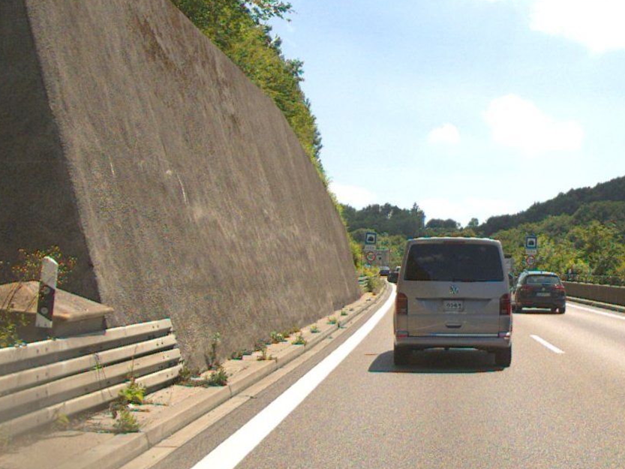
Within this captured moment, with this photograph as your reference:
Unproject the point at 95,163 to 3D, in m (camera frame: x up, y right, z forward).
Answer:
(0.75, -2.37, 13.91)

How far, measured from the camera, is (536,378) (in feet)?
54.8

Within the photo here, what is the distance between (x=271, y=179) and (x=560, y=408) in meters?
17.2

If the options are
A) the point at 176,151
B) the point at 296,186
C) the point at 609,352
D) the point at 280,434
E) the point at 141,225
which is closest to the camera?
the point at 280,434

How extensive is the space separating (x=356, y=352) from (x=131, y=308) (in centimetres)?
908

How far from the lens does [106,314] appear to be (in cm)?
1171

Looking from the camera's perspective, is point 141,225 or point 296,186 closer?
point 141,225

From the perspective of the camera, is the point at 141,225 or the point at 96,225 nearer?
the point at 96,225

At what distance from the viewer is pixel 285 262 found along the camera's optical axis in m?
27.8

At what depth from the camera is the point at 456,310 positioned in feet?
58.6

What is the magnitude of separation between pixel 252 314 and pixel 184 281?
4.76m

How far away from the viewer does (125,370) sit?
40.2 feet

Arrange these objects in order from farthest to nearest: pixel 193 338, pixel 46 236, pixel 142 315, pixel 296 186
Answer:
1. pixel 296 186
2. pixel 193 338
3. pixel 142 315
4. pixel 46 236

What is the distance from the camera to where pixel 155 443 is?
1047cm

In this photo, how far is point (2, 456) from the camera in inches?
350

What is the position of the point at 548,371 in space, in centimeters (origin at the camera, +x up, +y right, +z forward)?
(-198, 355, 1800)

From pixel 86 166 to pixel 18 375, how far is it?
431 centimetres

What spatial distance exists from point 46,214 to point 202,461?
398 cm

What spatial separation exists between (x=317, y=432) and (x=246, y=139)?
16.3m

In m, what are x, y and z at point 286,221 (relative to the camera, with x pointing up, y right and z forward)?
(0.30, -0.62, 30.27)

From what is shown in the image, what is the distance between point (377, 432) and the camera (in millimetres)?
11391

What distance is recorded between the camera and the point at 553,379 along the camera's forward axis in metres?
17.0

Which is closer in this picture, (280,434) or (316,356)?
(280,434)
